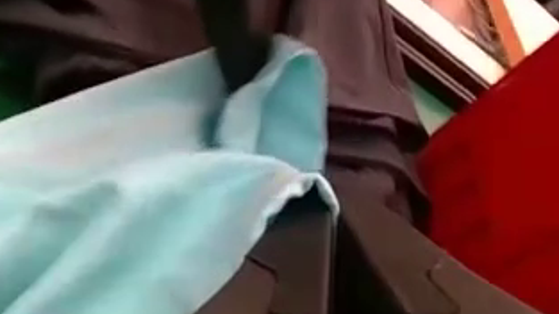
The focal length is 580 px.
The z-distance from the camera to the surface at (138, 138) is 8 inches.
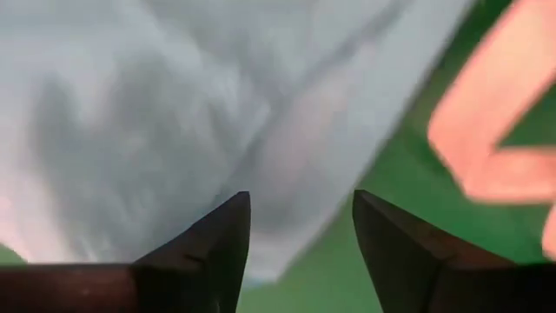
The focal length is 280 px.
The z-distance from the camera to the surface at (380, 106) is 6 inches.
